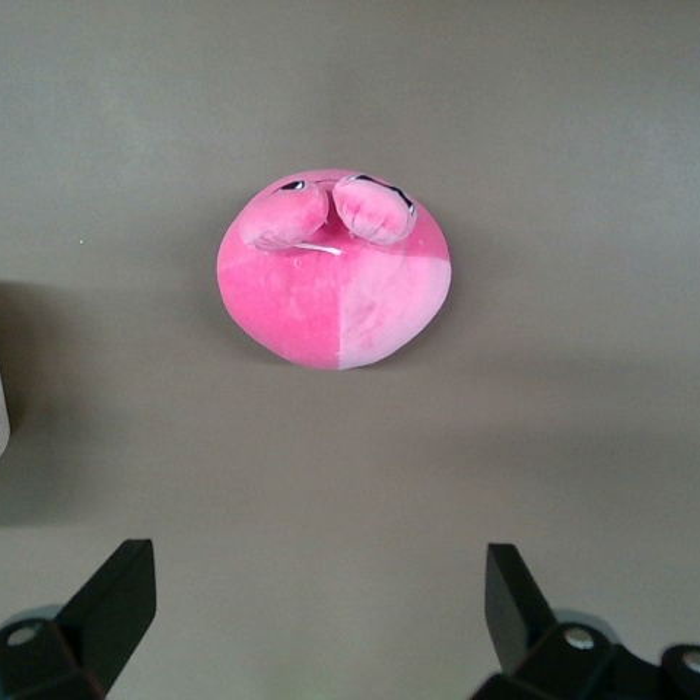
how far do I still have to push forward to be even with the toy at column 336, row 263
I'd say 23.7 centimetres.
